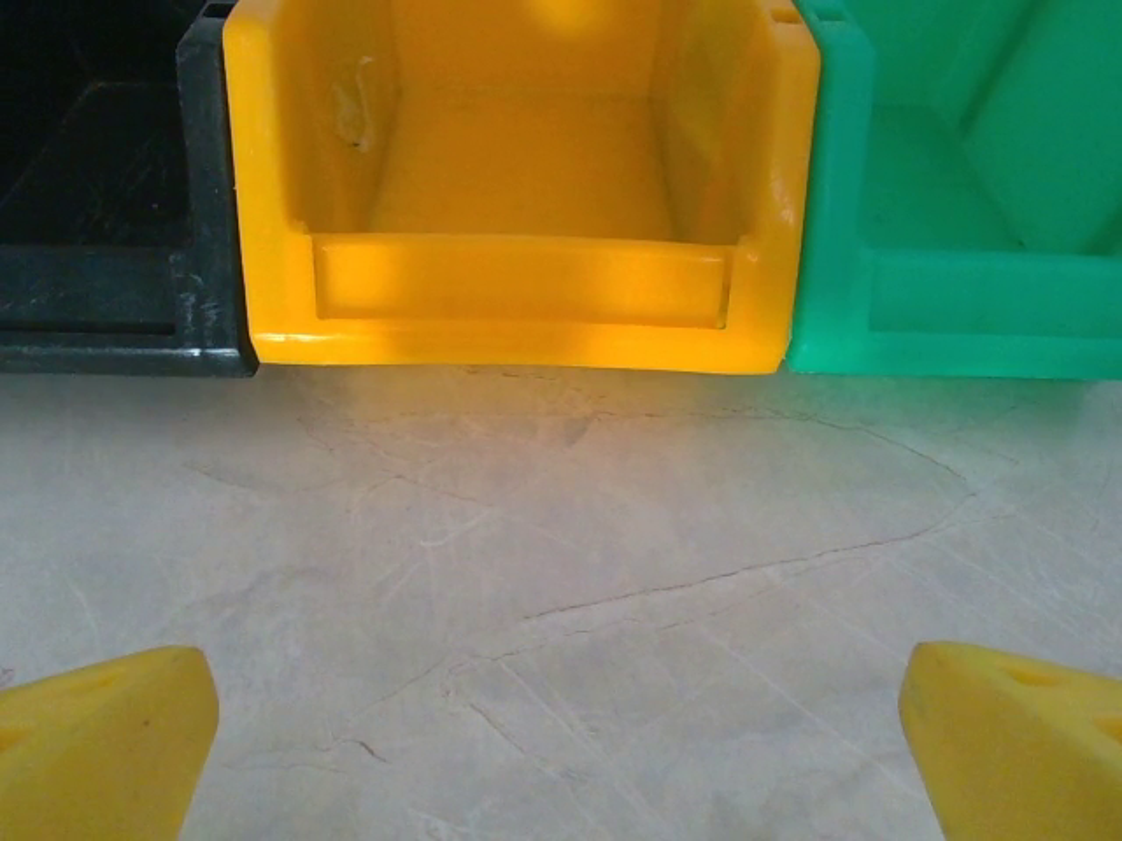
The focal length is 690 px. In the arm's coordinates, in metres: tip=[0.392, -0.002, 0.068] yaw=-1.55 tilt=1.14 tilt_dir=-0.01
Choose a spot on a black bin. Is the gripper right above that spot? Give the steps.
Black bin: pixel (106, 195)
Spot straight below the gripper: (540, 772)
Gap right in the picture: about -0.147 m
Gap up in the picture: about 0.175 m
Picture right, in the arm's axes = (cos(yaw), sin(yaw)) = (cos(-1.55), sin(-1.55)) = (0.021, -1.000)
Picture up, in the arm's axes = (-sin(yaw), cos(yaw)) = (1.000, 0.021)
Move = gap right * picture right + gap up * picture up = -0.147 * (0.021, -1.000) + 0.175 * (1.000, 0.021) = (0.172, 0.151) m
Goal = tip + move = (0.392, -0.002) + (0.172, 0.151) = (0.564, 0.149) m
Length of the move = sqrt(0.172^2 + 0.151^2) = 0.229 m
Lined up (within 0.02 m)? 0.229 >= 0.02, so no
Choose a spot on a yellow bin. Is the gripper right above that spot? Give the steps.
Yellow bin: pixel (528, 176)
Spot straight below the gripper: (540, 772)
Gap right in the picture: about -0.005 m
Gap up in the picture: about 0.188 m
Picture right, in the arm's axes = (cos(yaw), sin(yaw)) = (cos(-1.55), sin(-1.55)) = (0.021, -1.000)
Picture up, in the arm's axes = (-sin(yaw), cos(yaw)) = (1.000, 0.021)
Move = gap right * picture right + gap up * picture up = -0.005 * (0.021, -1.000) + 0.188 * (1.000, 0.021) = (0.188, 0.009) m
Goal = tip + move = (0.392, -0.002) + (0.188, 0.009) = (0.580, 0.007) m
Length of the move = sqrt(0.188^2 + 0.009^2) = 0.188 m
Lined up (within 0.02 m)? 0.188 >= 0.02, so no
